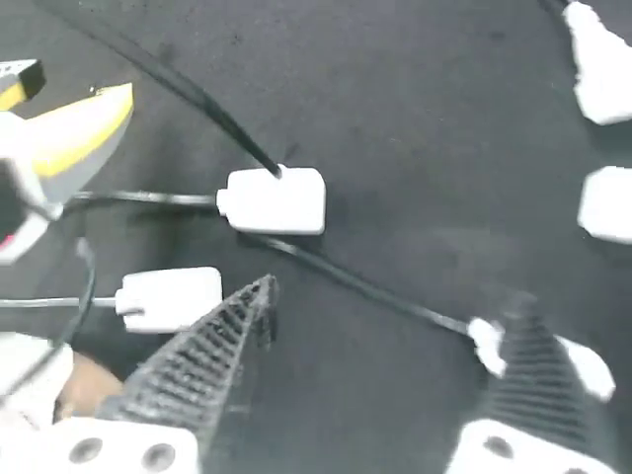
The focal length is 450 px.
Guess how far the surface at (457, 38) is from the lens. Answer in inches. about 10 inches
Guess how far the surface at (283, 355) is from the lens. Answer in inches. about 9 inches
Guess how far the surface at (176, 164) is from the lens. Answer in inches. about 10 inches
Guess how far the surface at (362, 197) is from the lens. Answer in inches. about 10 inches
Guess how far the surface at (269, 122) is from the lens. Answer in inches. about 10 inches
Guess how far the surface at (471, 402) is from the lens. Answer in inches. about 9 inches
